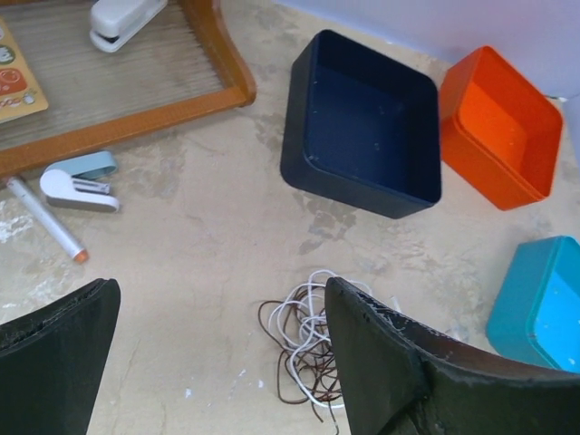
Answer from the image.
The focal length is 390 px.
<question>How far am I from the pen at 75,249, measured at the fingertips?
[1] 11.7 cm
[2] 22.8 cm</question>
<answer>2</answer>
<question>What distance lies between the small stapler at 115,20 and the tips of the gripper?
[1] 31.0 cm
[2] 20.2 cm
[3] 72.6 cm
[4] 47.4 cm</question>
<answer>1</answer>
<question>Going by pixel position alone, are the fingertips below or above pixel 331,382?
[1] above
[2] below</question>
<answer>1</answer>
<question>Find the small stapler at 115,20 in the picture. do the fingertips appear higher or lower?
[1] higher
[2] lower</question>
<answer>2</answer>
